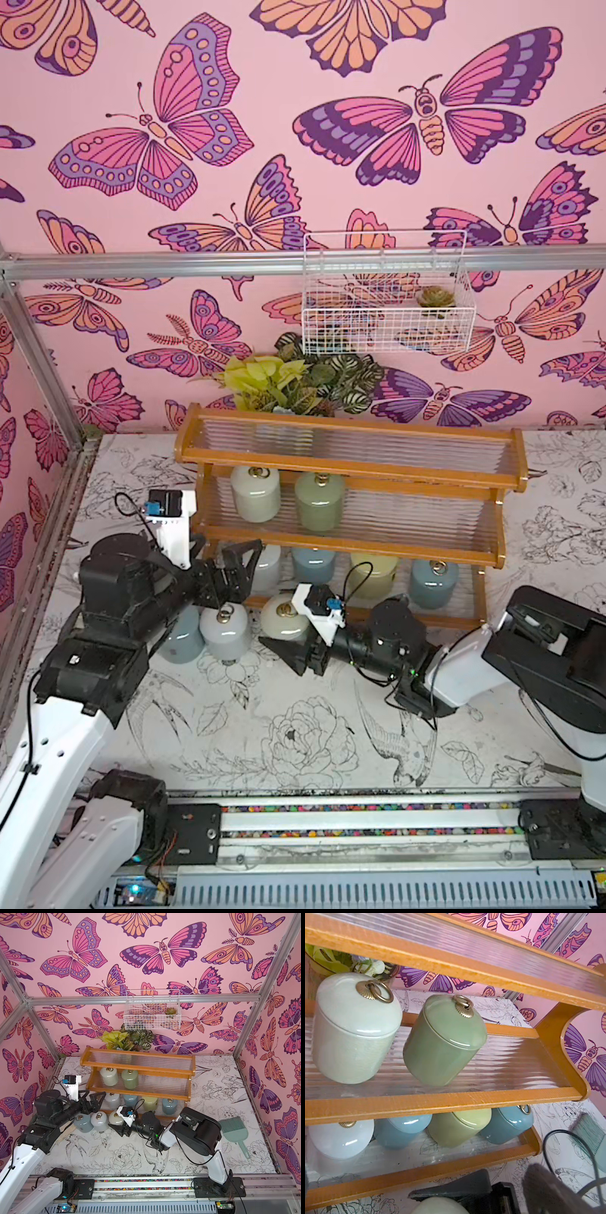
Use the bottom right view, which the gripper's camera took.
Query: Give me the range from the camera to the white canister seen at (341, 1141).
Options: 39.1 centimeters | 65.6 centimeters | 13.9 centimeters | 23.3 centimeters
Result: 23.3 centimeters
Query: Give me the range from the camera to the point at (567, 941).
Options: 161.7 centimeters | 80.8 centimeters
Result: 80.8 centimeters
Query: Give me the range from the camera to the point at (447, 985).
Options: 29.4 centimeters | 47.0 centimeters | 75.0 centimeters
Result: 75.0 centimeters
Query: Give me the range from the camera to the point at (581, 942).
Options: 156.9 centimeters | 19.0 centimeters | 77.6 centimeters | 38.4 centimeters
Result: 77.6 centimeters
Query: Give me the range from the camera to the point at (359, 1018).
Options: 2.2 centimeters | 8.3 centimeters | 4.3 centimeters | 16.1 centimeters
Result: 16.1 centimeters
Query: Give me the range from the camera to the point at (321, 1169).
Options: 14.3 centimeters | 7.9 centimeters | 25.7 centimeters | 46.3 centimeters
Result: 25.7 centimeters
